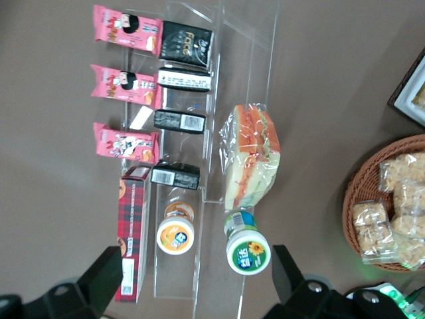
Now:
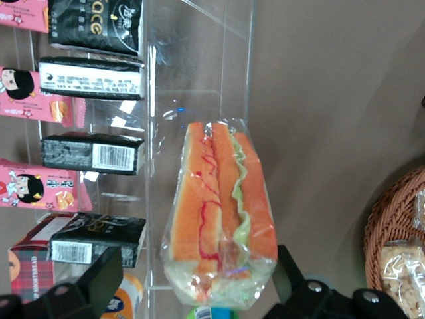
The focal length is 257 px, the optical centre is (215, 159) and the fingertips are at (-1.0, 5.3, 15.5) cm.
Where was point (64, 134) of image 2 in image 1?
[165, 109]
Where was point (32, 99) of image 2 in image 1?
[134, 90]
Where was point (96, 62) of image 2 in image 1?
[187, 71]
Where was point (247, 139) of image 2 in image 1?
[269, 114]
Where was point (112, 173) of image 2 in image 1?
[190, 132]
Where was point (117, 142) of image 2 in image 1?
[194, 114]
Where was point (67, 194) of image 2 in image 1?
[148, 151]
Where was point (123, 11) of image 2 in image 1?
[201, 43]
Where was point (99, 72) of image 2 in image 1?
[189, 76]
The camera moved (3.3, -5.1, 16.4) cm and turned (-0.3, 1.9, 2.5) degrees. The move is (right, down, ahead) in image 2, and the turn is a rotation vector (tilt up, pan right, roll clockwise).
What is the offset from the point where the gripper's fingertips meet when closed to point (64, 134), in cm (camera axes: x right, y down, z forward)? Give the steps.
Match in image 1: (165, 109)
Lens distortion: small
Without the rotation = (165, 109) rotated by (0.3, -1.9, -2.5) degrees = (154, 110)
Parallax in x = 154 - 64 = 90 px
Pixels from centre = 154 - 215 = -61 px
Depth = (focal length · move right - pixels from centre · move ahead) / parallax = (257 · 3.3 - (-61) · 16.4) / 90 = (848.1 - (-1000.4)) / 90 = 1848.5 / 90 = 20.5 cm
Right of the camera ≈ -12.2 cm
Down from the camera ≈ -2.1 cm
Offset = (right, down, depth) - fingertips = (-12.2, -2.1, 20.5) - (-1.0, 5.3, 15.5) = (-11.2, -7.4, 5.0) cm
Would closing now pinch that exact spot? no
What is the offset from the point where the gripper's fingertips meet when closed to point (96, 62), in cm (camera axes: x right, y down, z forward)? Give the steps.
Match in image 1: (187, 71)
Lens distortion: small
Without the rotation = (187, 71) rotated by (0.3, -1.9, -2.5) degrees = (174, 71)
Parallax in x = 174 - 96 = 78 px
Pixels from centre = 174 - 215 = -41 px
Depth = (focal length · move right - pixels from centre · move ahead) / parallax = (257 · 3.3 - (-41) · 16.4) / 78 = (848.1 - (-672.4)) / 78 = 1520.5 / 78 = 19.5 cm
Right of the camera ≈ -9.1 cm
Down from the camera ≈ -7.5 cm
Offset = (right, down, depth) - fingertips = (-9.1, -7.5, 19.5) - (-1.0, 5.3, 15.5) = (-8.1, -12.8, 4.0) cm
Would closing now pinch that exact spot? no
